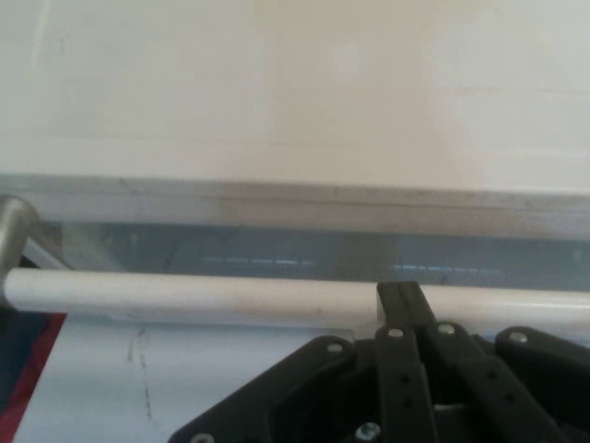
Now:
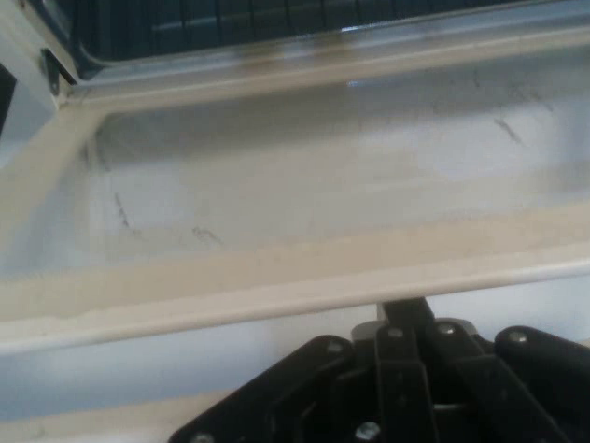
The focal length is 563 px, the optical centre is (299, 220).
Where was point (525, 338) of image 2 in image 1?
on the gripper
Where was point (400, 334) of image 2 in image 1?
on the gripper
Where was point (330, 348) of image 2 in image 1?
on the gripper
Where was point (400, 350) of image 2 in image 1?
on the gripper
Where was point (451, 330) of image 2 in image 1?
on the gripper
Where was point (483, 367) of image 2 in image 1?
on the gripper
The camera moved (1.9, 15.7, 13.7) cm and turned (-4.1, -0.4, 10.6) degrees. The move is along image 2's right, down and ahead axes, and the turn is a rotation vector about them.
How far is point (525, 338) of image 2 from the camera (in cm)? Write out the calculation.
In image 1: it moves with the camera, so can't triangulate
Estimated depth ~ 13.6 cm
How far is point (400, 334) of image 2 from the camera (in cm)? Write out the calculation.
In image 1: it moves with the camera, so can't triangulate
Estimated depth ~ 13.5 cm
